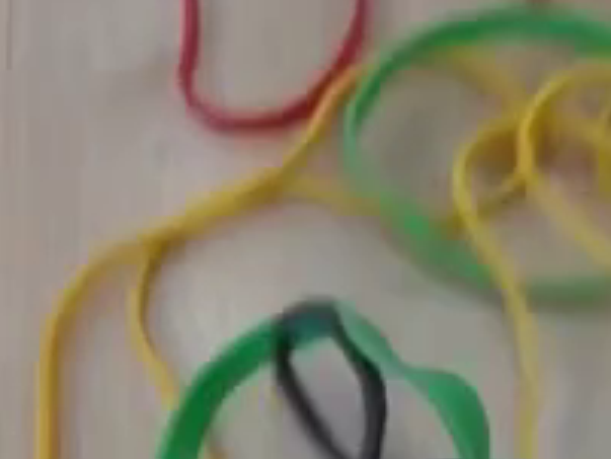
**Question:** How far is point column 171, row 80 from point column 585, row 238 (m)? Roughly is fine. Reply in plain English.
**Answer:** It comes to 0.08 m.

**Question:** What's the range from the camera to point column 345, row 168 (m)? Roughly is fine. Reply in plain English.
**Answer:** It's 0.17 m away.

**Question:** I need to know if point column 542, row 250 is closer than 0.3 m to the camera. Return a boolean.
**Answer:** true

